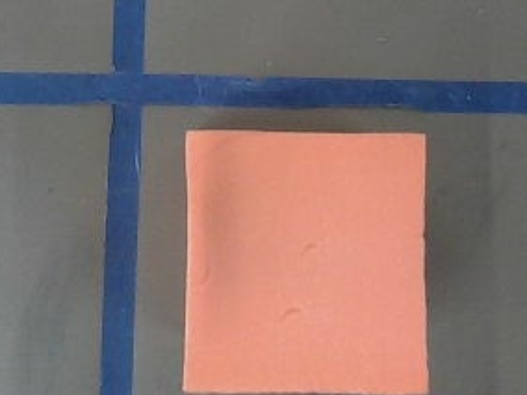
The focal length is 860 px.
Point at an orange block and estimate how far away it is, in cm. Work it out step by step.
Pixel: (305, 262)
Endpoints: (305, 391), (307, 131)
Size in the image = √((307 − 305)² + (391 − 131)²) = 260 px
Actual size ≈ 6.2 cm
Distance = focal length × actual size ÷ size in the image = 860 × 6.2 ÷ 260 = 20.5 cm
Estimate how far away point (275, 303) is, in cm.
20.5
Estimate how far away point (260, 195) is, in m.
0.21
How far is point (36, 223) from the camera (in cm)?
26.2
